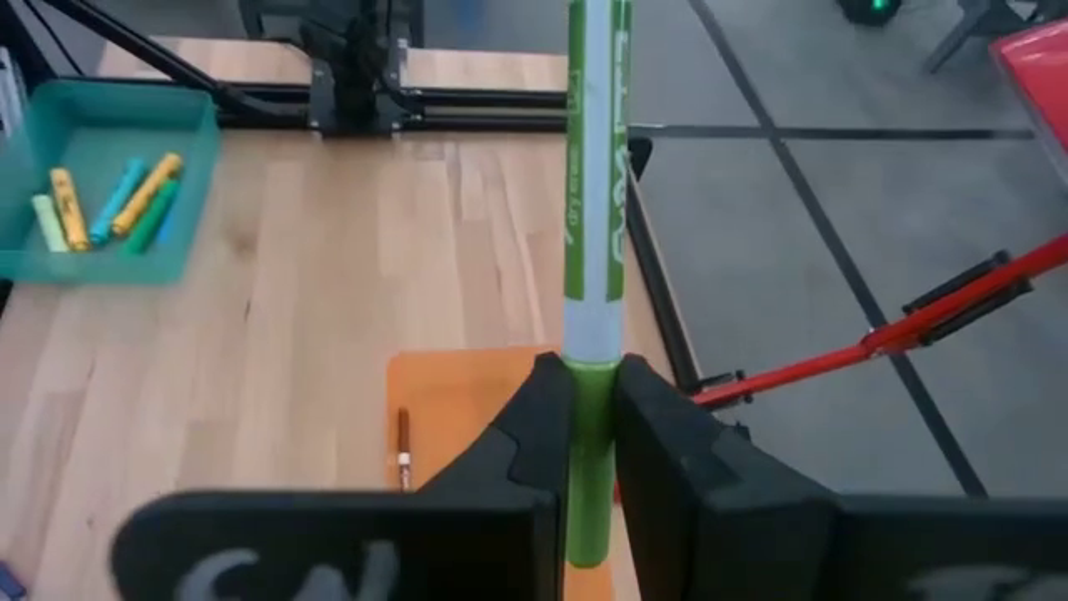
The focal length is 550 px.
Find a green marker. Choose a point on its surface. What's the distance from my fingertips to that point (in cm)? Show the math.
Where the fingertips would meet: at (588, 396), depth ≈ 10.9 cm
Green marker: at (594, 201), depth ≈ 9.5 cm
Forward = object depth - fingertip depth = 9.5 - 10.9 = -1.4 cm
Right of the fingertips ≈ 0.0 cm
Down from the fingertips ≈ -3.6 cm
Distance = √(forward² + right² + down²) = √((-1.4)² + 0.0² + (-3.6)²) = 3.9 cm
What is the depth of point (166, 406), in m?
0.54
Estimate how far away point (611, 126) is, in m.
0.09
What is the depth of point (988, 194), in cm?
238.4
